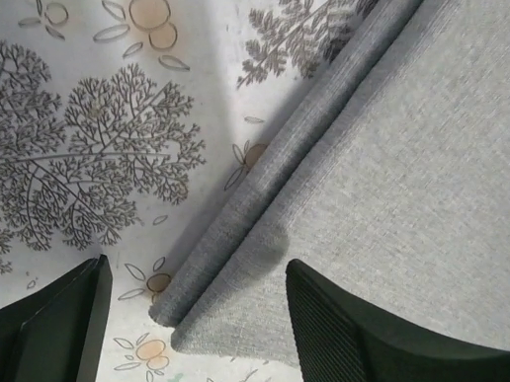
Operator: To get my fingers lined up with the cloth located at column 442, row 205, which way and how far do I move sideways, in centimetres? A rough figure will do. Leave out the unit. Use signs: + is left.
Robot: -11
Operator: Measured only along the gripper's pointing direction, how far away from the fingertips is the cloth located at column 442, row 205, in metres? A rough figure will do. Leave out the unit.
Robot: 0.04
